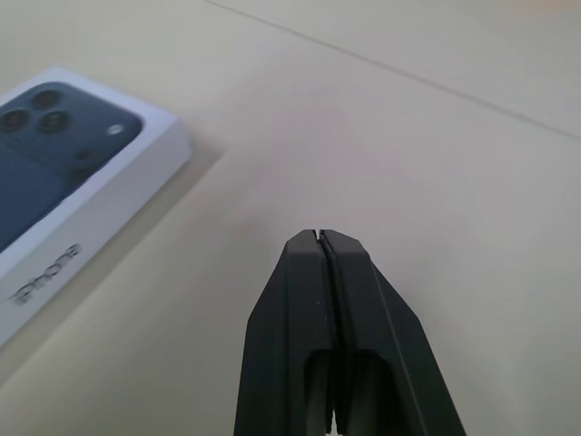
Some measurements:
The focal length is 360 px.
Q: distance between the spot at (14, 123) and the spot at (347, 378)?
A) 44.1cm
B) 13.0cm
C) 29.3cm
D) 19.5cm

D

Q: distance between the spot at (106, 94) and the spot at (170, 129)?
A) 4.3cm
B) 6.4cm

A

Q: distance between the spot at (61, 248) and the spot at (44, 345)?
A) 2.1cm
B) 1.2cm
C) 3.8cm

C

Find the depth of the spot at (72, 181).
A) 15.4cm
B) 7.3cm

A

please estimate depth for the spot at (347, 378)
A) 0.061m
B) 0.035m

A

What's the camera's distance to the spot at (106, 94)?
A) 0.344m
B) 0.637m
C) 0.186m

C

